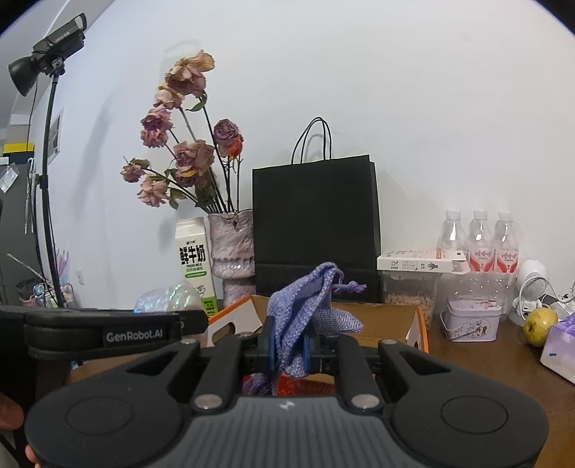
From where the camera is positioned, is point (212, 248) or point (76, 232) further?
point (76, 232)

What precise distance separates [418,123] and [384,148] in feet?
0.327

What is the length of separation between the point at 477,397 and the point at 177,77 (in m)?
0.478

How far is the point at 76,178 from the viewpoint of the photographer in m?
1.097

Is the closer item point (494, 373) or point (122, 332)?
point (122, 332)

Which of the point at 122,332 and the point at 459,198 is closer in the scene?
the point at 122,332

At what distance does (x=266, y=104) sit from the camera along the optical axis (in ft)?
1.966

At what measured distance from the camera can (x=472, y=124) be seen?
0.414 m

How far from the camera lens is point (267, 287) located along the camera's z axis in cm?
56.6

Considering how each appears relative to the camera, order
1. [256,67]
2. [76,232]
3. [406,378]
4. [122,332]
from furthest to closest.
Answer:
[76,232] → [256,67] → [122,332] → [406,378]

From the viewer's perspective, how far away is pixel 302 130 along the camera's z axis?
57.9 cm

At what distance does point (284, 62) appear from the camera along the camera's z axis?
0.552 meters

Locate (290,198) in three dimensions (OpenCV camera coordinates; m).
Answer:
(0.005, -0.117, 0.512)

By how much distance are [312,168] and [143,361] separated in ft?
1.536

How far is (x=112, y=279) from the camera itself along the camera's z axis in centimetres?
106.0

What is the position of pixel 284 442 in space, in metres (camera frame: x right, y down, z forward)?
(-0.001, 0.035, 0.042)

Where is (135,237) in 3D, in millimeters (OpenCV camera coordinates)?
(-593, -86, 915)

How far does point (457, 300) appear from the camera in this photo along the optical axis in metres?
0.426

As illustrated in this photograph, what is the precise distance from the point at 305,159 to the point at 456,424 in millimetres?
614

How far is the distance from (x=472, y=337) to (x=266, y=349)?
45.4 cm

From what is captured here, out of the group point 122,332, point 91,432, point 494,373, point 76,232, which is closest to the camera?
point 91,432

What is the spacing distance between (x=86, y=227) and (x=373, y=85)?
1.414 meters

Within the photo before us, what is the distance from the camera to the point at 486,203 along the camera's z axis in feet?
1.445
